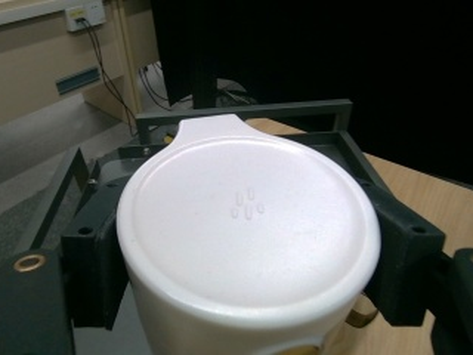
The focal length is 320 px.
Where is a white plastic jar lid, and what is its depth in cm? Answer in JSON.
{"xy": [247, 222], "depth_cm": 7.2}
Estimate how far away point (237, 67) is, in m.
1.300
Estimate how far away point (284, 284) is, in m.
0.061
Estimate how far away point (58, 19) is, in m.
1.342
